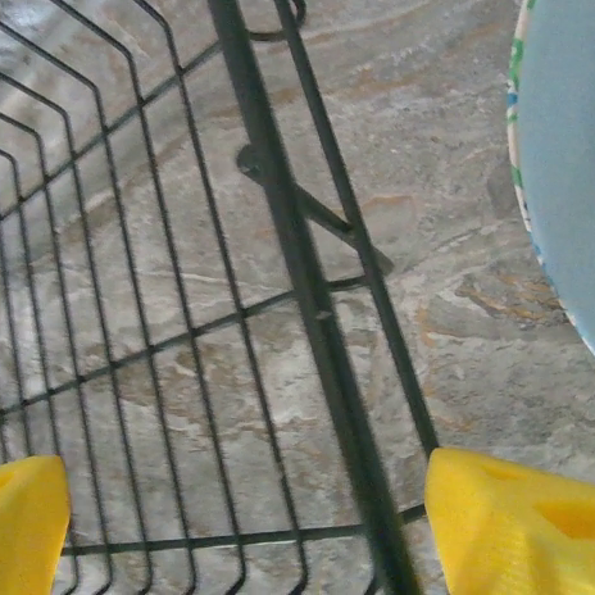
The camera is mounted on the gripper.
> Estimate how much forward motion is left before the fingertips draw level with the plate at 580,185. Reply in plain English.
Something like 6.1 cm.
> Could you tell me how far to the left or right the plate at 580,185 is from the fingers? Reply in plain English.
About 8.9 cm right.
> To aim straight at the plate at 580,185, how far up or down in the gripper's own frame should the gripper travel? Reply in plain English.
Estimate: 4.0 cm up.
